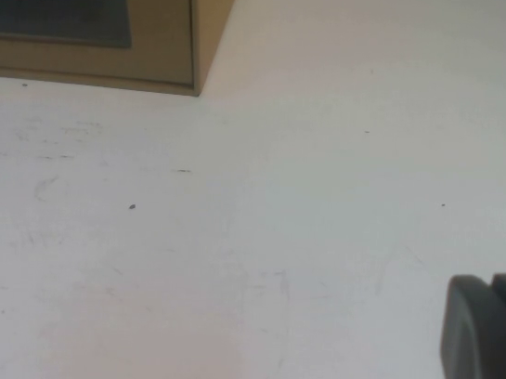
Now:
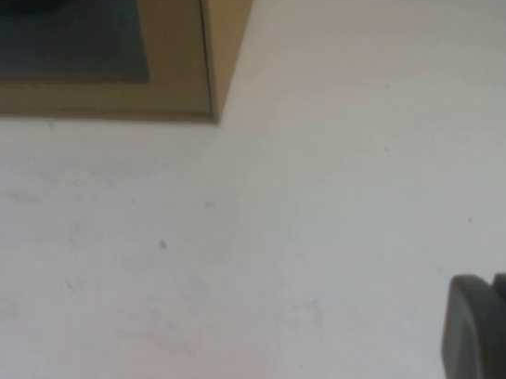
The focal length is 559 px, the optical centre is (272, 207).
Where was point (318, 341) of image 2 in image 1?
[282, 310]
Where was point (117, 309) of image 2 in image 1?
[80, 267]
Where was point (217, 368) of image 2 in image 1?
[178, 330]
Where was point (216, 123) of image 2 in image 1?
[197, 94]
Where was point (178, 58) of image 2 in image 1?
[162, 25]
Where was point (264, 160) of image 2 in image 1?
[242, 134]
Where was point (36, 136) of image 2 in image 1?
[11, 93]
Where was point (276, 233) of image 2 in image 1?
[248, 205]
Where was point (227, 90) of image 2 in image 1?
[210, 64]
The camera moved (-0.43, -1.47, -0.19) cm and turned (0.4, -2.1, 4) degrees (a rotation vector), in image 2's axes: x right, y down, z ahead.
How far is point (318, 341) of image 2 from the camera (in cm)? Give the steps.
Match in image 1: (282, 310)
Lens distortion: small
Without the rotation = (282, 310) rotated by (-0.4, 2.1, -4) degrees = (310, 313)
Disparity in y = 313 - 341 = -28 px
Pixels from centre = 313 - 207 = 106 px
Depth = (focal length * move down - pixels from centre * move ahead) / disparity = (559 * (-1.47) - 106 * (-0.19)) / (-28) = (-821.73 - (-20.14)) / (-28) = -801.59 / (-28) = 28.6 cm
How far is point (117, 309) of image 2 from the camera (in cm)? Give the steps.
Match in image 1: (80, 267)
Lens distortion: small
Without the rotation = (80, 267) rotated by (-0.4, 2.1, -4) degrees = (107, 283)
Disparity in y = 283 - 309 = -26 px
Pixels from centre = 283 - 207 = 76 px
Depth = (focal length * move down - pixels from centre * move ahead) / disparity = (559 * (-1.47) - 76 * (-0.19)) / (-26) = (-821.73 - (-14.44)) / (-26) = -807.29 / (-26) = 31.0 cm
